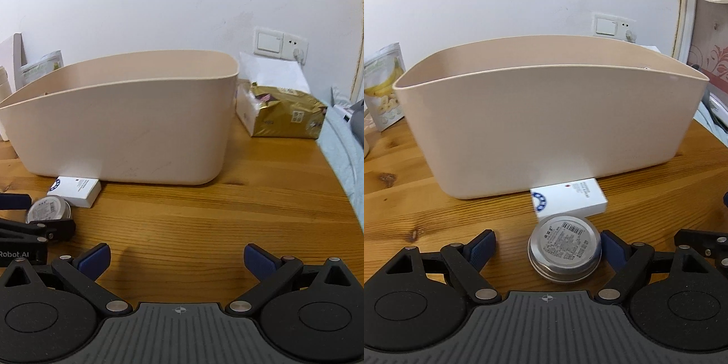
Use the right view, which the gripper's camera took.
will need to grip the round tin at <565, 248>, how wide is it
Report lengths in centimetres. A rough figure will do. Around 5 cm across.
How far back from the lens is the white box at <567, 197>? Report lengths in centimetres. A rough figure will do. About 17 cm.
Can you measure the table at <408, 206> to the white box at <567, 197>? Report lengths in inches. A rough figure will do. Straight line: 6 in.
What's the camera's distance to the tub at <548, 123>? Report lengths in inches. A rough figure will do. Maybe 5 in.
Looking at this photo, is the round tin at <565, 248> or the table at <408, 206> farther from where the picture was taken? The table is the farther one.
